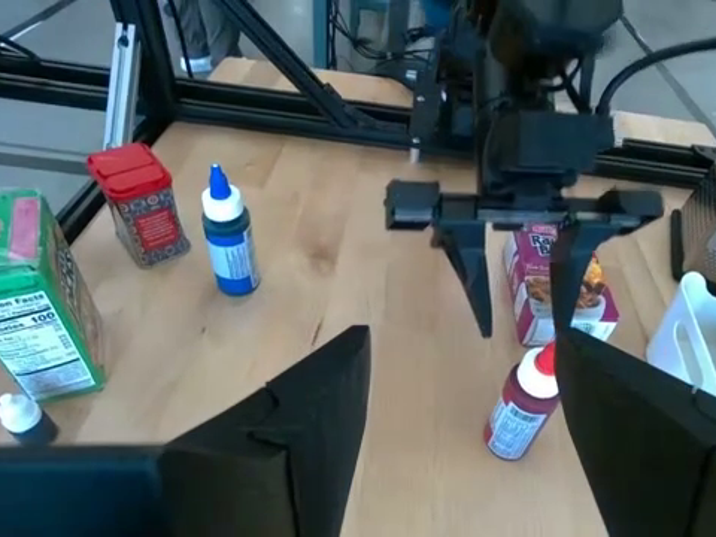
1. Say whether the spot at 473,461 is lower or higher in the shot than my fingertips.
Lower
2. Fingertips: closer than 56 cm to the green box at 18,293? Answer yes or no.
Yes
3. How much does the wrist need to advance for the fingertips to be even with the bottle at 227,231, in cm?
25
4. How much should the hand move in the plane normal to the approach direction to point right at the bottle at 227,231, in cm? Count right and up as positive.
[-16, -5]
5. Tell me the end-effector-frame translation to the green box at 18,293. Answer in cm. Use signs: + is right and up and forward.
[-23, -5, 14]
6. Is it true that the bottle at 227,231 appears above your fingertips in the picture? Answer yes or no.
Yes
